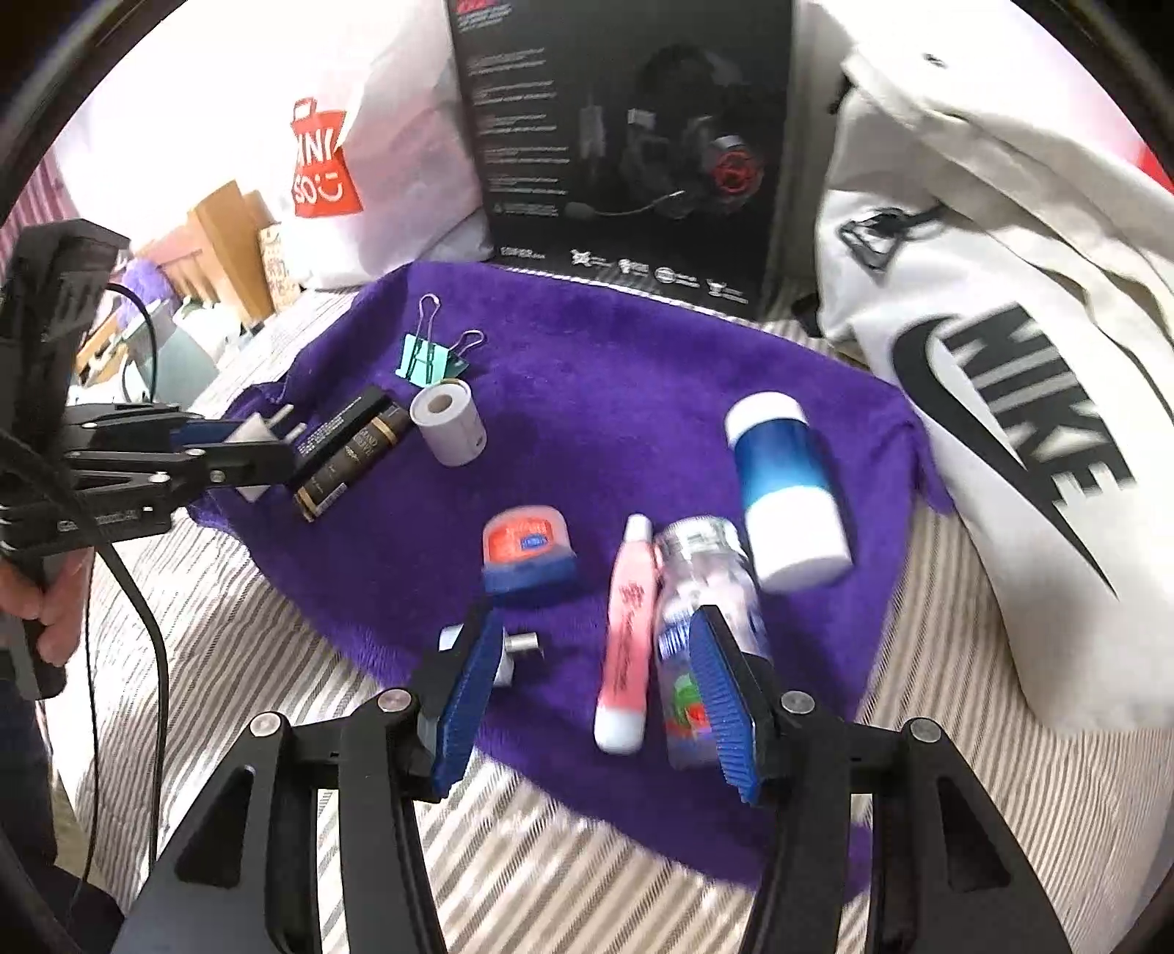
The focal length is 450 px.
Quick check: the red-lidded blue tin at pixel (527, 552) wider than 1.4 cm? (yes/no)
yes
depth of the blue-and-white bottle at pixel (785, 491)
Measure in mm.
150 mm.
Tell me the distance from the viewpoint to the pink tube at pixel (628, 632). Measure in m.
The camera is 0.150 m from the pink tube at pixel (628, 632).
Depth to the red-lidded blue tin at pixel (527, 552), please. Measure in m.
Roughly 0.161 m.
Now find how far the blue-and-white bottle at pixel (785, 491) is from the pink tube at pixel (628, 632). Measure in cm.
Around 7.4 cm, point to point.
